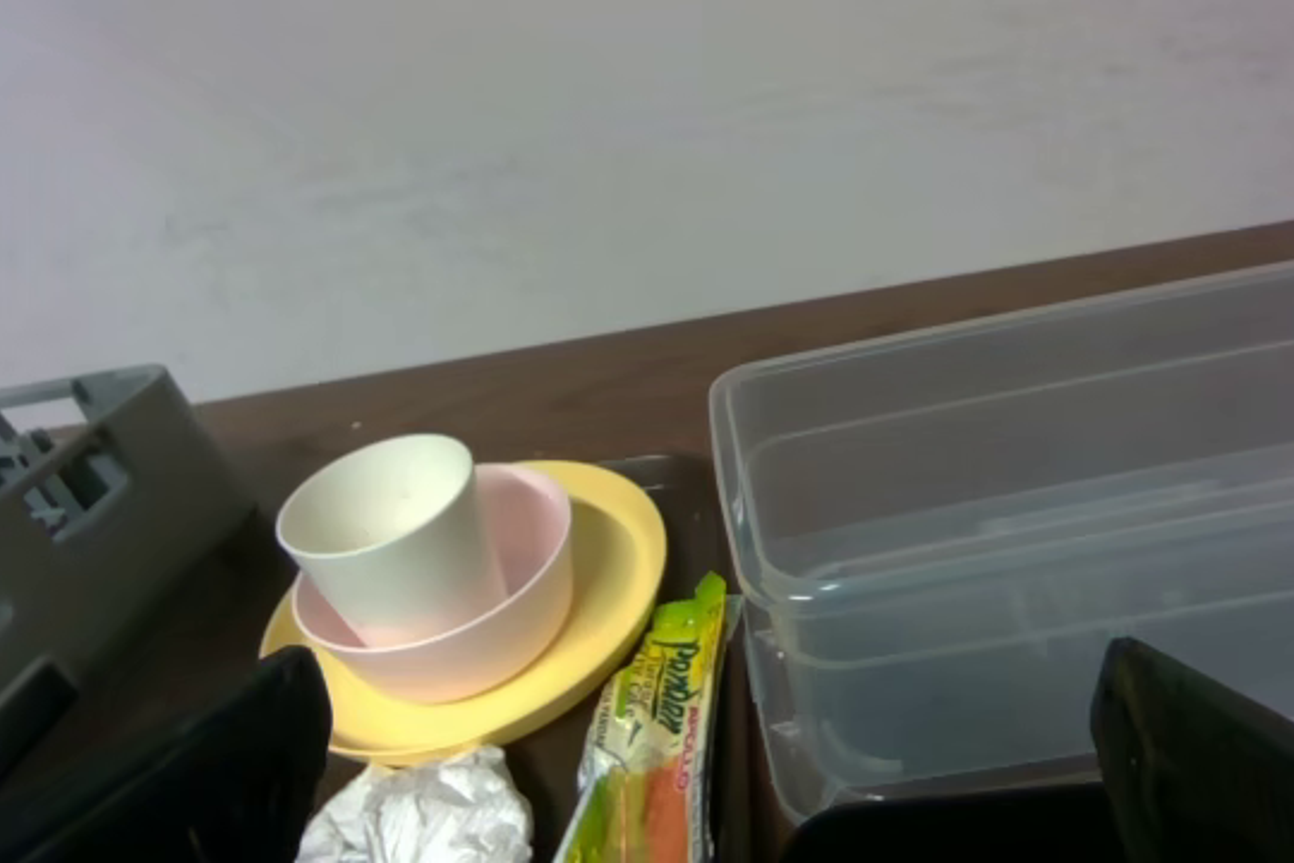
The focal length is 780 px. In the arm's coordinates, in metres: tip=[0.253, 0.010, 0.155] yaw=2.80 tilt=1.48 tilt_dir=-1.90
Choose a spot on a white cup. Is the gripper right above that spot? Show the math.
White cup: at (418, 528)
Where the gripper would land: below the image
Gap right in the image ≈ -0.115 m
Gap up in the image ≈ 0.156 m
Image right, in the arm's axes = (cos(yaw), sin(yaw)) = (cos(2.80), sin(2.80)) = (-0.942, 0.335)
Image up, in the arm's axes = (-sin(yaw), cos(yaw)) = (-0.335, -0.942)
Move = gap right × image right + gap up × image up = -0.115 × (-0.942, 0.335) + 0.156 × (-0.335, -0.942) = (0.056, -0.185) m
Goal = tip + move = (0.253, 0.010) + (0.056, -0.185) = (0.309, -0.175) m
Length of the move = √(0.056² + (-0.185)²) = 0.193 m
Lined up (within 0.02 m)? 0.193 ≥ 0.02, so no
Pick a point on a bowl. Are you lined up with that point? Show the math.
Bowl: at (432, 670)
Where the gripper would land: below the image
Gap right in the image ≈ -0.129 m
Gap up in the image ≈ 0.145 m
Image right, in the arm's axes = (cos(yaw), sin(yaw)) = (cos(2.80), sin(2.80)) = (-0.942, 0.335)
Image up, in the arm's axes = (-sin(yaw), cos(yaw)) = (-0.335, -0.942)
Move = gap right × image right + gap up × image up = -0.129 × (-0.942, 0.335) + 0.145 × (-0.335, -0.942) = (0.073, -0.180) m
Goal = tip + move = (0.253, 0.010) + (0.073, -0.180) = (0.326, -0.170) m
Length of the move = √(0.073² + (-0.180)²) = 0.194 m
Lined up (within 0.02 m)? 0.194 ≥ 0.02, so no
